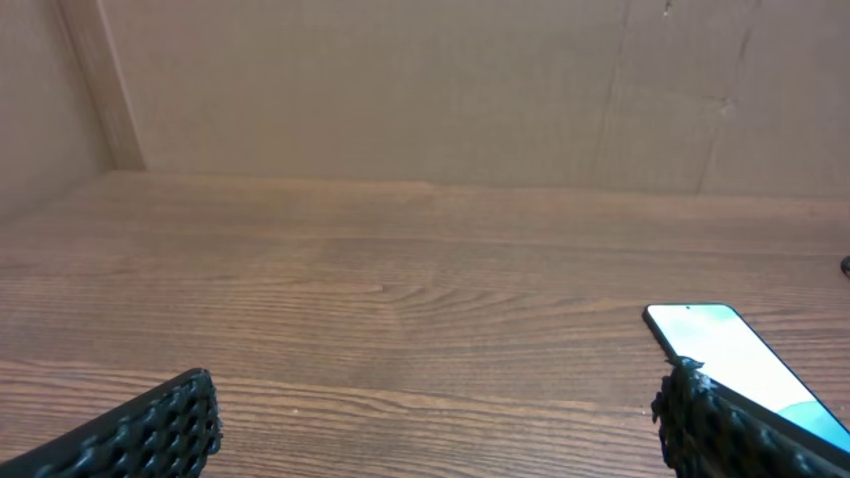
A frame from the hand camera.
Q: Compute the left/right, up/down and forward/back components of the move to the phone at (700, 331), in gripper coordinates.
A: Right: 218 millimeters, down: 142 millimeters, forward: 202 millimeters.
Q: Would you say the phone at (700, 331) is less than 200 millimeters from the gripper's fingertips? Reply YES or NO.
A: NO.
